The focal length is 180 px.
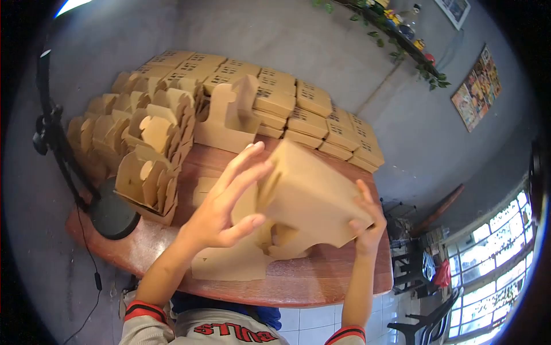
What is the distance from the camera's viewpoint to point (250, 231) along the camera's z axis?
0.652 ft

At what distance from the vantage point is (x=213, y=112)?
40.5cm

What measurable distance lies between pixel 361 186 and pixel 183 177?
0.442m

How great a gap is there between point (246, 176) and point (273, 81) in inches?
20.27

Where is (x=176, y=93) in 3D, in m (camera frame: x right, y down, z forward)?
(-0.245, -0.217, 0.355)

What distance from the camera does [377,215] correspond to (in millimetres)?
268

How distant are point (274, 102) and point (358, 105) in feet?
1.533

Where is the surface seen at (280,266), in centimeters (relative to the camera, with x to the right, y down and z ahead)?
(1.5, 21.0, 38.8)

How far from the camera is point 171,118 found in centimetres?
29.8

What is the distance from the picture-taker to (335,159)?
690mm

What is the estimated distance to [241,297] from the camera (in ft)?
1.055

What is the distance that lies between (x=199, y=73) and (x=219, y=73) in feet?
0.229

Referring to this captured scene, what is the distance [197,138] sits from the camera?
482 millimetres

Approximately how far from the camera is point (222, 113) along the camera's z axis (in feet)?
1.355

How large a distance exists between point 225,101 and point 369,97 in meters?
0.669

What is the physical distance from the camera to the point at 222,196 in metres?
0.202

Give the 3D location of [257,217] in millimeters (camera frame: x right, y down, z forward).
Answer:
(-19, 44, 199)
